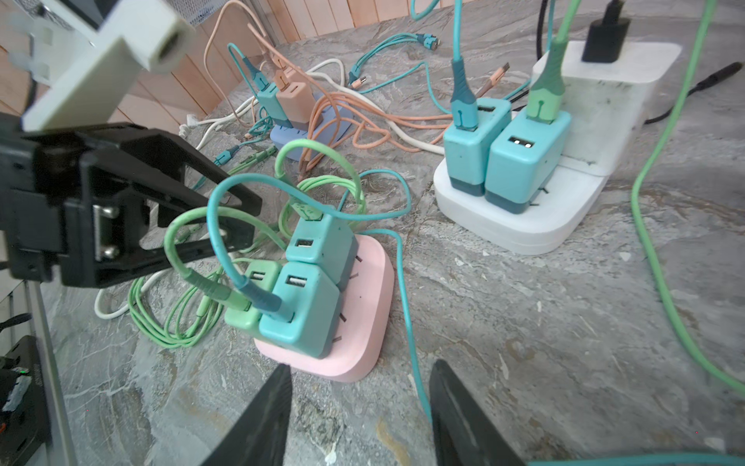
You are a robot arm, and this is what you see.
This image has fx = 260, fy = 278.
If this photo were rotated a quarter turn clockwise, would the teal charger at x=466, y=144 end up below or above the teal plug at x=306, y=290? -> Below.
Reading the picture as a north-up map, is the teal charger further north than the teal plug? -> Yes.
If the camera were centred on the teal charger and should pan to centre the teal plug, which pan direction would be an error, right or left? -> Right.
